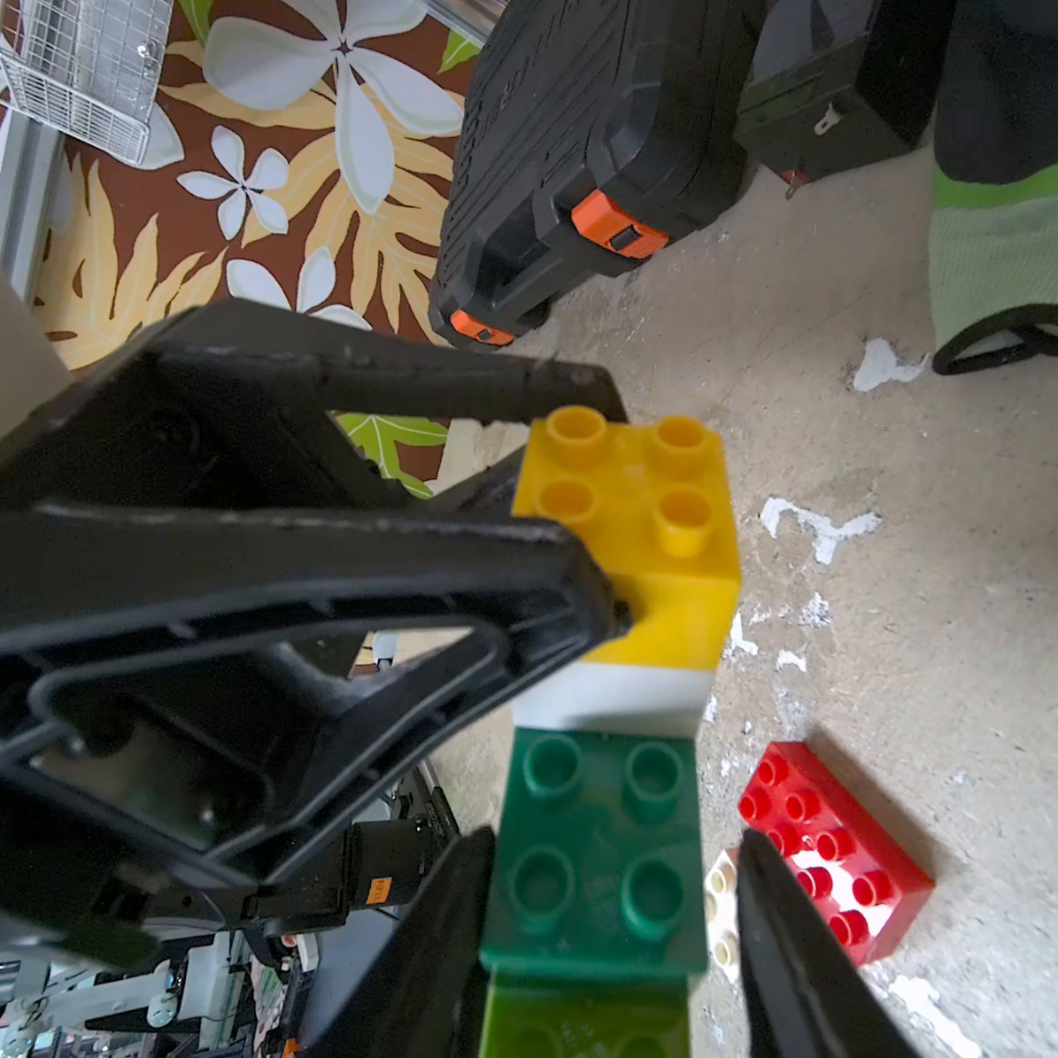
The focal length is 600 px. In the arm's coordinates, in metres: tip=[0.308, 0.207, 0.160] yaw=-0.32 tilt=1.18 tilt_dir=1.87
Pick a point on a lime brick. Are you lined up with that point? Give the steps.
Lime brick: pixel (587, 1018)
Spot straight below the gripper: (606, 866)
Gap right in the image: about 0.006 m, after correcting for the viewing angle (in raw pixels, the point is left of the landing spot)
Gap up in the image: about -0.016 m
Image right, in the arm's axes = (cos(yaw), sin(yaw)) = (cos(-0.32), sin(-0.32)) = (0.949, -0.315)
Image up, in the arm's axes = (-sin(yaw), cos(yaw)) = (0.315, 0.949)
Move = gap right * image right + gap up * image up = 0.006 * (0.949, -0.315) + (-0.016) * (0.315, 0.949) = (0.001, -0.017) m
Goal = tip + move = (0.308, 0.207) + (0.001, -0.017) = (0.309, 0.190) m
Length of the move = sqrt(0.001^2 + (-0.017)^2) = 0.017 m
Lined up (within 0.02 m)? 0.017 < 0.02, so yes
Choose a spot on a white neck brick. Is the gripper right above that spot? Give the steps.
White neck brick: pixel (613, 701)
Spot straight below the gripper: (606, 866)
Gap right in the image: about 0.010 m
Gap up in the image: about 0.022 m
Image right, in the arm's axes = (cos(yaw), sin(yaw)) = (cos(-0.32), sin(-0.32)) = (0.949, -0.315)
Image up, in the arm's axes = (-sin(yaw), cos(yaw)) = (0.315, 0.949)
Move = gap right * image right + gap up * image up = 0.010 * (0.949, -0.315) + 0.022 * (0.315, 0.949) = (0.016, 0.018) m
Goal = tip + move = (0.308, 0.207) + (0.016, 0.018) = (0.324, 0.225) m
Length of the move = sqrt(0.016^2 + 0.018^2) = 0.024 m
Lined up (within 0.02 m)? 0.024 >= 0.02, so no
